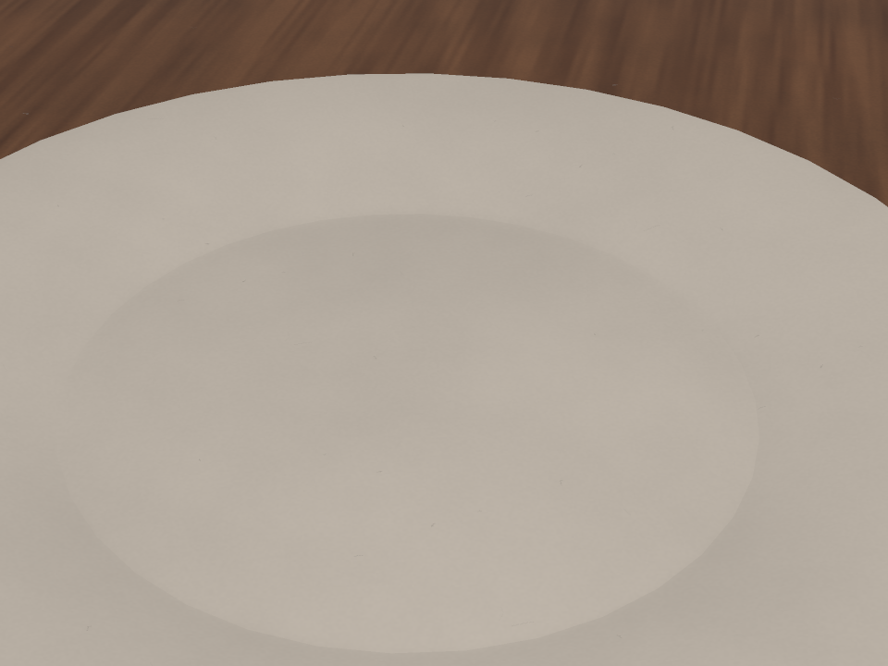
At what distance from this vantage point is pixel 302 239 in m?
0.32

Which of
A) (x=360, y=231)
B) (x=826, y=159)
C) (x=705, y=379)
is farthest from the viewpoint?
(x=826, y=159)

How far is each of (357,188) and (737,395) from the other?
10.6 centimetres

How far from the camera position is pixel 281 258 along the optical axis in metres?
0.31

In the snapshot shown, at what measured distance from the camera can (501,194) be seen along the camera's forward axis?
0.33 meters

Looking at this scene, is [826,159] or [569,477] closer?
[569,477]

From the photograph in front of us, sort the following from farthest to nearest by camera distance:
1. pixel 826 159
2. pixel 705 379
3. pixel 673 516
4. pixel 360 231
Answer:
pixel 826 159, pixel 360 231, pixel 705 379, pixel 673 516

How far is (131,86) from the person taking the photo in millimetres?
387

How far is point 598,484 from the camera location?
25.1 cm

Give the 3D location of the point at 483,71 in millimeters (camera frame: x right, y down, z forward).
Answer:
(11, -74, 399)

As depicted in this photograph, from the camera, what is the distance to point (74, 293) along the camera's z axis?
0.29 metres

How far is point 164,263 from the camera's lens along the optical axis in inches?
12.04

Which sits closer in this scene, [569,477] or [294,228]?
[569,477]

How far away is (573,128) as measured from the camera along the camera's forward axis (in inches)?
13.48

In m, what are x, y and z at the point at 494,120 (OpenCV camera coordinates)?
(0.012, -0.052, 0.346)

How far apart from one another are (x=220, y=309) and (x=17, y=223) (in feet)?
0.16

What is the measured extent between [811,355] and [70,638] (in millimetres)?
149

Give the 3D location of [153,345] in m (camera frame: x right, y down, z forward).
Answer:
(-0.058, 0.002, 0.283)

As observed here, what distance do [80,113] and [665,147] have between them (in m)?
0.15

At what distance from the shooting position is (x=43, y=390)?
26.8cm

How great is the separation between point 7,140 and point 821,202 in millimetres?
202

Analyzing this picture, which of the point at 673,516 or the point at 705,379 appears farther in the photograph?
the point at 705,379
